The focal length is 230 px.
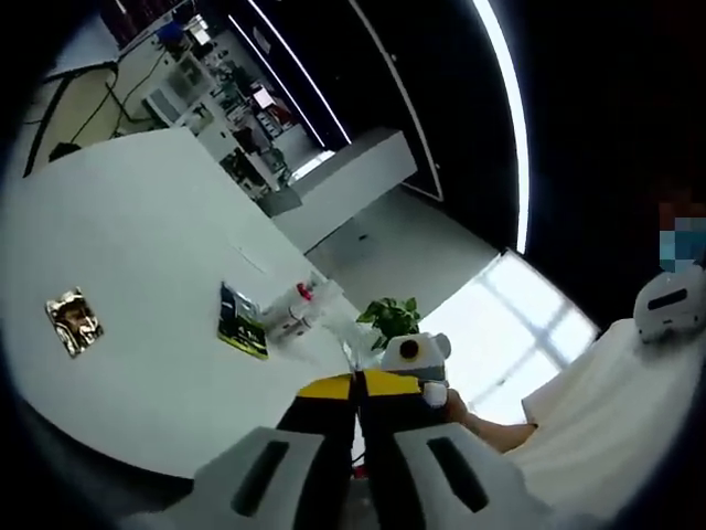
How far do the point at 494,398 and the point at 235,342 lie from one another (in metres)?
2.48

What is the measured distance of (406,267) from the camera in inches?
125.22

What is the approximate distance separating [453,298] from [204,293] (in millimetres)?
2732

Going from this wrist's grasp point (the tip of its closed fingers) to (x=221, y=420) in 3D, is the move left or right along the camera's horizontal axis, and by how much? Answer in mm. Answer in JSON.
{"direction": "left", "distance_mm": 170}

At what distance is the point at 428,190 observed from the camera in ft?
12.12

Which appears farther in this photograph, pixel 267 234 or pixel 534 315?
pixel 534 315

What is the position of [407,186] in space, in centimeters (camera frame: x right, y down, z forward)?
(94.7, -148.2, 412.4)

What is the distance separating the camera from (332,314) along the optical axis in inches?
42.78

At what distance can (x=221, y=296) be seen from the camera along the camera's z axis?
1.301ft

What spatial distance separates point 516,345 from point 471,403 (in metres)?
0.80

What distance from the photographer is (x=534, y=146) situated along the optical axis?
4.732 feet

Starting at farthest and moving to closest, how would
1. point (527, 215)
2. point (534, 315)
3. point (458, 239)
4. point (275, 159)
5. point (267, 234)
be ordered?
point (275, 159), point (458, 239), point (534, 315), point (527, 215), point (267, 234)

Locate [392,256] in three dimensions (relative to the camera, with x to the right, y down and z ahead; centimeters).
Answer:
(51.3, -12.4, 338.4)

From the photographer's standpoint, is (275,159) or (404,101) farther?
(275,159)

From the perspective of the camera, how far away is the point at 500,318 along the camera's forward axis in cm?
224.7

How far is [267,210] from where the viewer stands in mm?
2169

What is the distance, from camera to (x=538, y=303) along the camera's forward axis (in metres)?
2.10

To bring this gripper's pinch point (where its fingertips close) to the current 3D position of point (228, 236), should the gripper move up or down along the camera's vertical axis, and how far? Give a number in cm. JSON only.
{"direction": "up", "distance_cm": 13.2}

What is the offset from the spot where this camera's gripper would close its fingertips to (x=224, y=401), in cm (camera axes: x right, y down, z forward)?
(-17.7, 13.4, 11.4)

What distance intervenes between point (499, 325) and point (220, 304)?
2677mm

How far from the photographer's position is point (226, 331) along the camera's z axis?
1.121 feet

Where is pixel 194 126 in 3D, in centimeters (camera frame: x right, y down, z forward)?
(-146.5, -125.0, 143.3)

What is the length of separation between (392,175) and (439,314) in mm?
2039

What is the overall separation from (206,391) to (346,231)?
392.0 centimetres

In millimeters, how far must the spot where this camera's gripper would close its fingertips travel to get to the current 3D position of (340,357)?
709

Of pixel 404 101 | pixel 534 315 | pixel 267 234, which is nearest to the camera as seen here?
pixel 267 234

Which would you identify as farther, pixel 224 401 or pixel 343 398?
pixel 224 401
